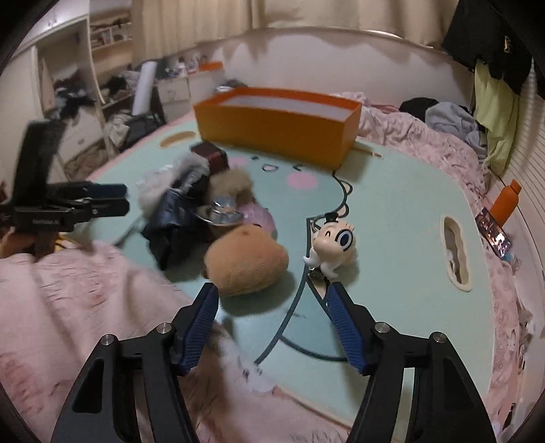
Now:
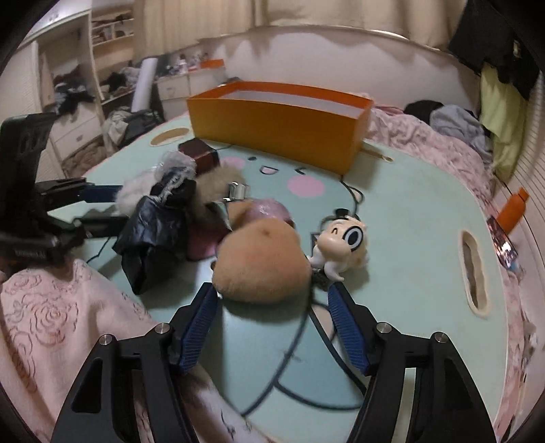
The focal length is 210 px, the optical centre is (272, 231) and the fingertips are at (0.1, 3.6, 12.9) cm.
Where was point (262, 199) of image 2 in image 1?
[264, 194]
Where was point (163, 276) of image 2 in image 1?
[184, 253]
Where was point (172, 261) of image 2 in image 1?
[192, 240]
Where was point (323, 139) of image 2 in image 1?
[317, 140]
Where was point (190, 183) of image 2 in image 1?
[206, 178]
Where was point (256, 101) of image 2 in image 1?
[256, 108]
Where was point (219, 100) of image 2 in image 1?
[223, 107]
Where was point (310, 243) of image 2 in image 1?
[306, 229]
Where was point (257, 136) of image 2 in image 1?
[258, 138]
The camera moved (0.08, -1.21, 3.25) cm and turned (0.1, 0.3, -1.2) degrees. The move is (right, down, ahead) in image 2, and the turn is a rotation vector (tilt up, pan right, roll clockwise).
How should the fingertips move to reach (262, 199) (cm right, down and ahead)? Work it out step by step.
In image 1: (264, 194)
Lens distortion: small
With the camera's turn undone = (264, 194) rotated by (-0.1, -0.3, 1.2) degrees = (264, 194)
Parallax in y = 194 − 199 = -5 px, too small to triangulate
Depth by eye ≈ 13.9 cm
Right of the camera = (x − centre x) × depth / focal length = (262 − 272) × 13.9 / 210 = -0.7 cm
Down from the camera = (y − centre y) × depth / focal length = (199 − 231) × 13.9 / 210 = -2.1 cm
Offset = (right, down, depth) − fingertips = (-0.7, -2.1, 13.9) − (0.1, 3.6, 12.9) = (-0.8, -5.7, 1.0) cm
Between the fingers? no
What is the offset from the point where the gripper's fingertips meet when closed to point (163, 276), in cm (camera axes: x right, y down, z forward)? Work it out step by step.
In image 1: (184, 253)
Lens distortion: too large to triangulate
Depth by eye ≈ 12.5 cm
Right of the camera ≈ -7.3 cm
Down from the camera ≈ 3.0 cm
Offset = (right, down, depth) − fingertips = (-7.3, 3.0, 12.5) − (0.1, 3.6, 12.9) = (-7.4, -0.6, -0.4) cm
Between the fingers? no
